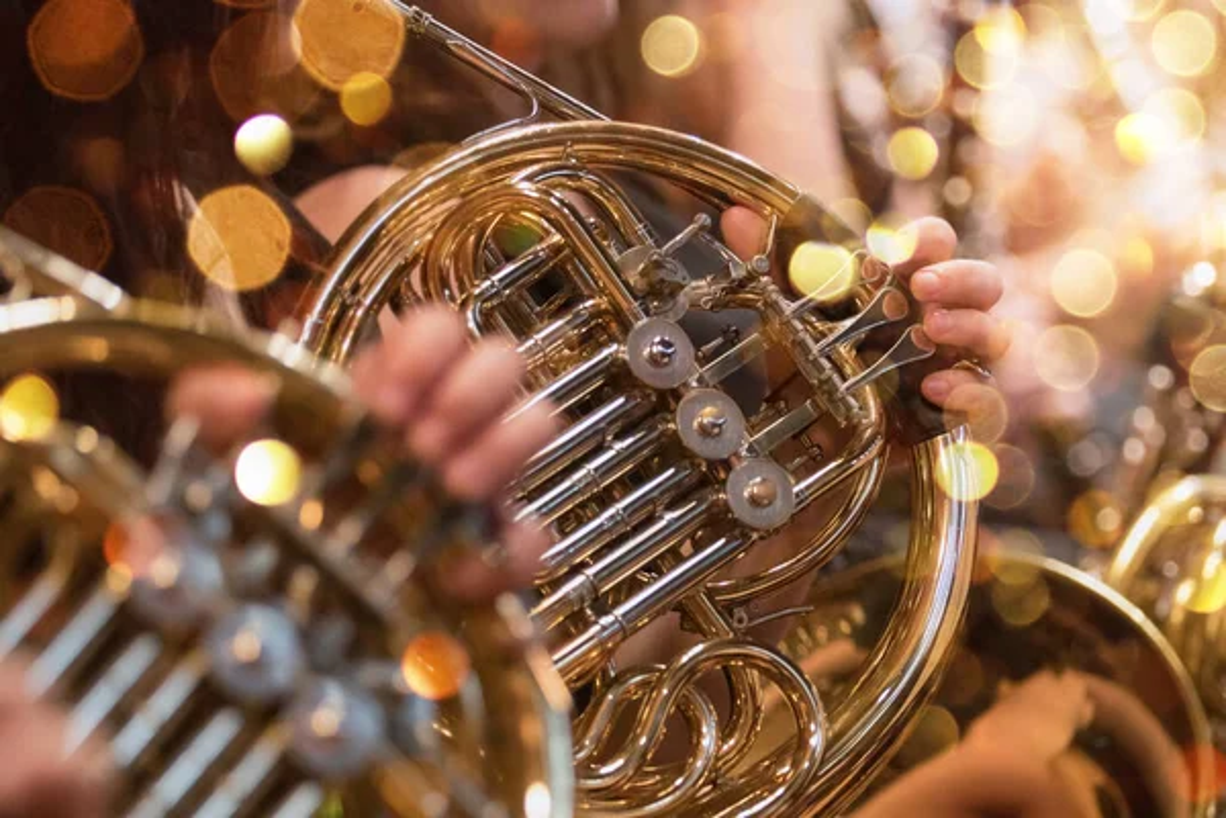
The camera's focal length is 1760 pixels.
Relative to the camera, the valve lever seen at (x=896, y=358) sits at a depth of 82.4 centimetres.
